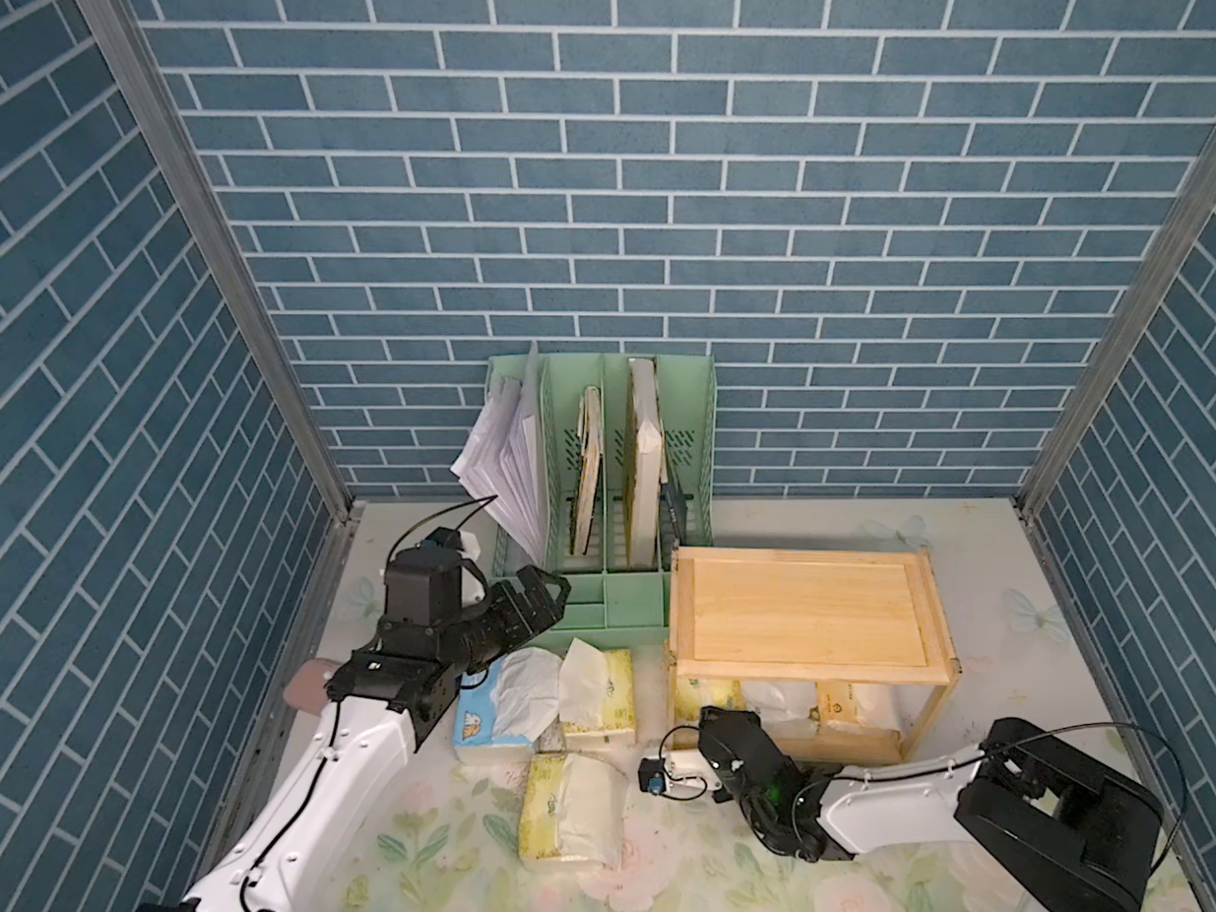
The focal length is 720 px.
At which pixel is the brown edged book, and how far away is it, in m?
(592, 459), 1.011 m
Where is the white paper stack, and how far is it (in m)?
(501, 459), 0.923 m
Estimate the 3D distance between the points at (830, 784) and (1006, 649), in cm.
52.4
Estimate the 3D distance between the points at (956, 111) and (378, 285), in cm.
74.1
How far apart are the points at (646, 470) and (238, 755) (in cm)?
67.6
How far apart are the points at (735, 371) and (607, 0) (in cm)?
47.2
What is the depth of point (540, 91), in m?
0.797
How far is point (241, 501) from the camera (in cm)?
99.3
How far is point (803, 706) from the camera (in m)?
0.911
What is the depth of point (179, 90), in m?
0.793
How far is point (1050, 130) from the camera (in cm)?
83.2
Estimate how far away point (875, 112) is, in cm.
81.1
